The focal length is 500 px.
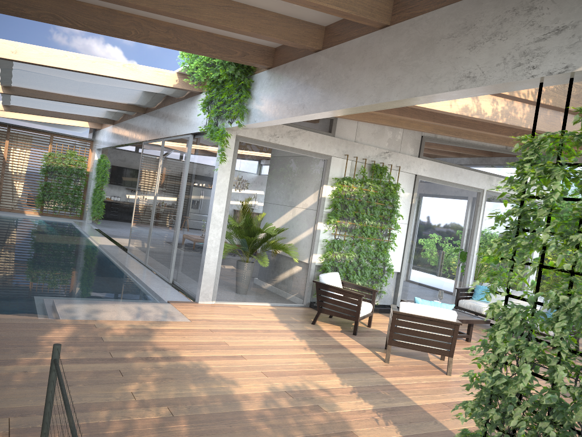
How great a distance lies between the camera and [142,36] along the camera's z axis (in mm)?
5694

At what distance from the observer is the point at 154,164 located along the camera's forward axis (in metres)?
11.1

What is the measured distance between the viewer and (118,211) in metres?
21.1

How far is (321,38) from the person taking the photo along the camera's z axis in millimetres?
5480

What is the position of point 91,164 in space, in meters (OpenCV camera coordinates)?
(-7.55, -2.04, 19.10)

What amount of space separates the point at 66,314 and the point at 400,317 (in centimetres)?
401

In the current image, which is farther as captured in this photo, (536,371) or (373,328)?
(373,328)

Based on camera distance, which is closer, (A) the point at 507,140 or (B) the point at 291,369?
(B) the point at 291,369

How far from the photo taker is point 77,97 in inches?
459

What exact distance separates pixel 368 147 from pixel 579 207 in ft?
21.0

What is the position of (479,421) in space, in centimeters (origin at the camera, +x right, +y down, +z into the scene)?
(122, 131, 326)

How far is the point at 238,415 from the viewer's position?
13.0 feet

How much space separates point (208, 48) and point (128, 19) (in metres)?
0.96

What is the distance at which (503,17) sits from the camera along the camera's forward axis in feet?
11.3

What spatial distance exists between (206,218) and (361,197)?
8.93 feet

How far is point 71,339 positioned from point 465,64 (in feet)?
14.7

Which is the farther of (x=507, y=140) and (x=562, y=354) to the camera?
(x=507, y=140)

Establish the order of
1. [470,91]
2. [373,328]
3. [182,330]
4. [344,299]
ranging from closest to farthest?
[470,91] < [182,330] < [344,299] < [373,328]

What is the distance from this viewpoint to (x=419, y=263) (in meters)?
10.0

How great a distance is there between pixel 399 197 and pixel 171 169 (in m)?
4.41

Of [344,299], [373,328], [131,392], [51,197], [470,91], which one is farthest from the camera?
[51,197]

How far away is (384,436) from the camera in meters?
3.97

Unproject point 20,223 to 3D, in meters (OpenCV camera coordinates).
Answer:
(-8.33, 0.17, 15.51)
